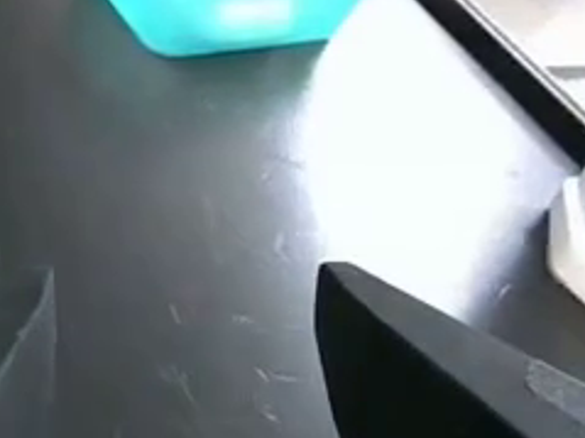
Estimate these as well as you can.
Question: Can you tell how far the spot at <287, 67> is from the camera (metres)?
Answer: Roughly 0.547m from the viewpoint.

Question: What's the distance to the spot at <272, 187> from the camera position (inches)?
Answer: Estimated at 17.9in.

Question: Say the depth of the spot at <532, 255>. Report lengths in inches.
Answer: I'd say 20.0in.

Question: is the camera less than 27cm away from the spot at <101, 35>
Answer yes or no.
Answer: no

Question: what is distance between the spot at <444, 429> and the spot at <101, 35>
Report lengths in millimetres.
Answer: About 447mm, straight-line.

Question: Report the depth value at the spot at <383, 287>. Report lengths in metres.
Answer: The depth is 0.101m.

